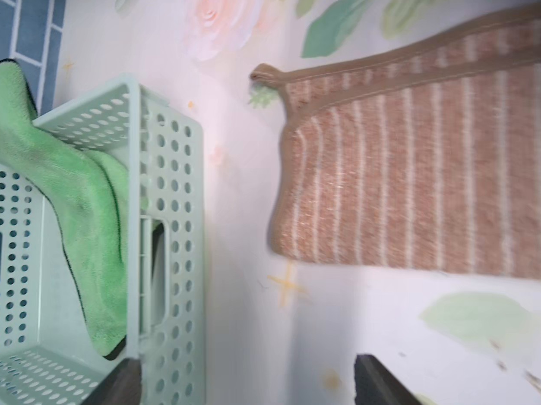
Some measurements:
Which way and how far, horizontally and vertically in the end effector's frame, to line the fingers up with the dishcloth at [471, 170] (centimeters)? right: 12.0, up: 2.6
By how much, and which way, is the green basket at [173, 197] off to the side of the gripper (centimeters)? left: 5.8
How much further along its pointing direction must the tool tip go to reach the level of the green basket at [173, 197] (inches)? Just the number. 5.2
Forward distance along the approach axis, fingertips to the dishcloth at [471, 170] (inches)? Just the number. 3.2
